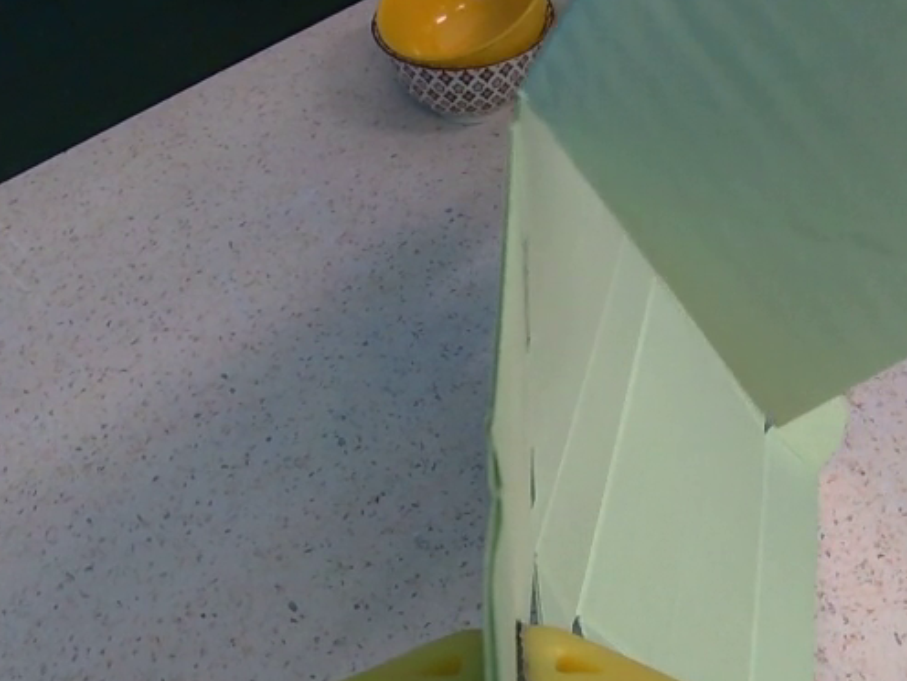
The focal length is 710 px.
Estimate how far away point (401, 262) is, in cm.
42.8
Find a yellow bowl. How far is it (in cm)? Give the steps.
Position in the image: (439, 15)
Opposite edges: (377, 18), (545, 18)
Apparent size = 545 − 377 = 168 px
Physical size ≈ 11.0 cm
Distance from the camera = focal length × physical size / apparent size = 710 × 11.0 / 168 = 46.5 cm
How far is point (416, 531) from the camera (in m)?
0.336
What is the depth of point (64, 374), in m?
0.403
